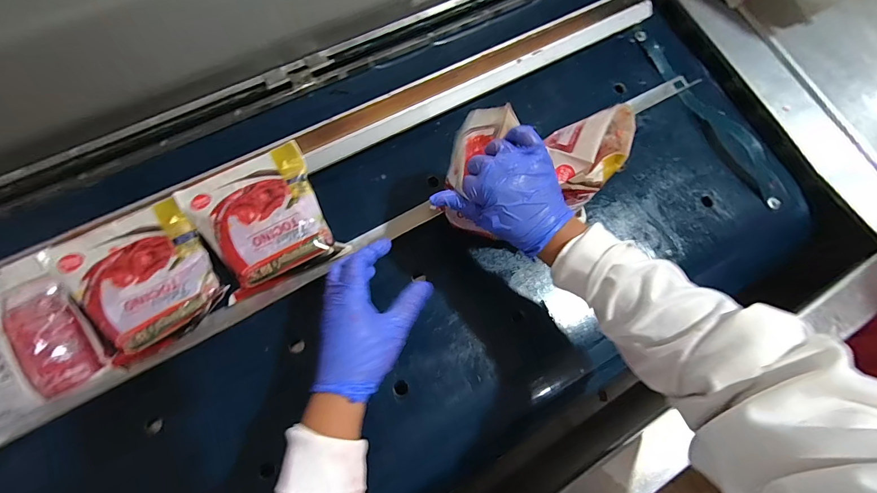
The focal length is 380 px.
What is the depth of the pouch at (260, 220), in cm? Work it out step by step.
Opposite edges: (183, 211), (303, 154)
True size: about 15.9 cm
Size in pixels = sqrt((303 - 183)^2 + (211 - 154)^2) = 133 px
Depth = focal length * true size / size in pixels = 380 * 15.9 / 133 = 45.4 cm
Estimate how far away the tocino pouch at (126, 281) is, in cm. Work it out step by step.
Opposite edges: (83, 311), (201, 238)
True size: about 15.6 cm
Size in pixels = sqrt((201 - 83)^2 + (311 - 238)^2) = 139 px
Depth = focal length * true size / size in pixels = 380 * 15.6 / 139 = 42.6 cm
